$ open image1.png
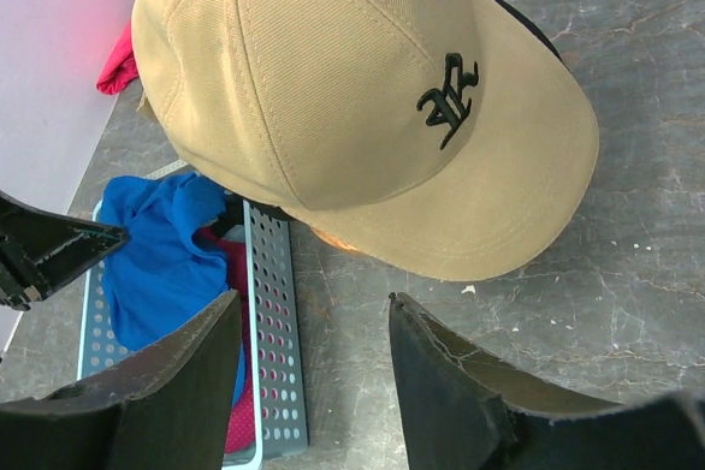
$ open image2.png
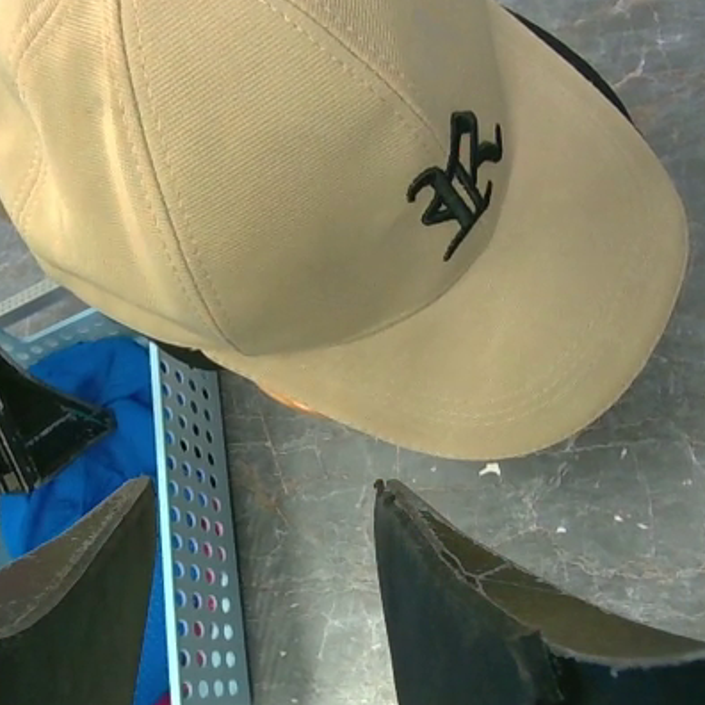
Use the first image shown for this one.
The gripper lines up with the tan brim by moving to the right.
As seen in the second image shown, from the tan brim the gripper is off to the left.
